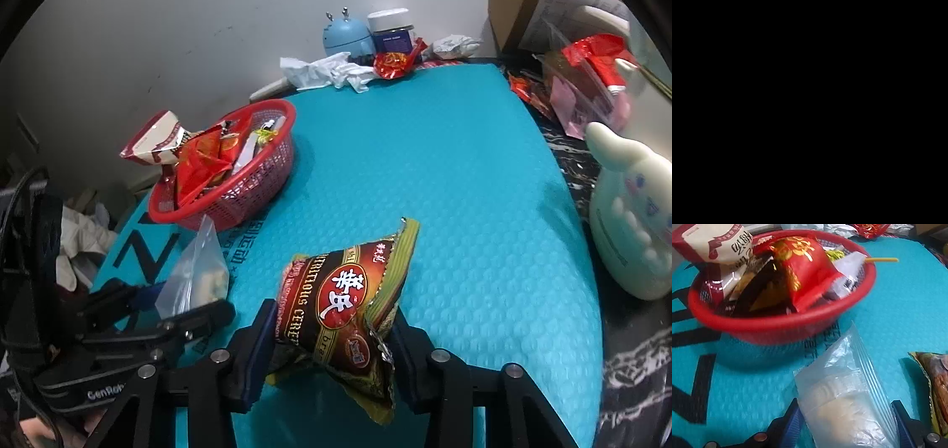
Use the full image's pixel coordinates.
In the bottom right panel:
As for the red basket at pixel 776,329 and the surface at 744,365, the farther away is the surface at 744,365.
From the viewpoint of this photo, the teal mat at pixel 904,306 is 19 cm away.
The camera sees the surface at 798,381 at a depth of 11 cm.
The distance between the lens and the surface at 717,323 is 10 cm.
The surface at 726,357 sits 16 cm from the camera.
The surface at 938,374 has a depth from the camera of 10 cm.
